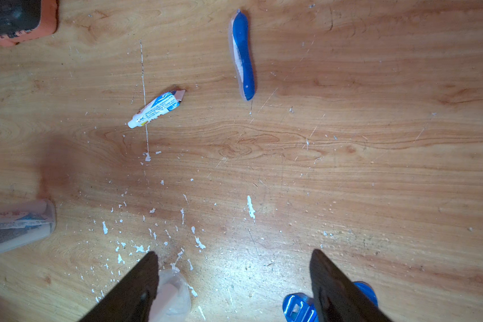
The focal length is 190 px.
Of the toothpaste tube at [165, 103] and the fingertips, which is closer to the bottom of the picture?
the fingertips
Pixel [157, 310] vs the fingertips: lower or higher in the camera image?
lower
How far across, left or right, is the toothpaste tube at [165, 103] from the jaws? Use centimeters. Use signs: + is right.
-10.0
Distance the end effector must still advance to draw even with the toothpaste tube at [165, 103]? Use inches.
8.1
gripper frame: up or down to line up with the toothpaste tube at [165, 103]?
up
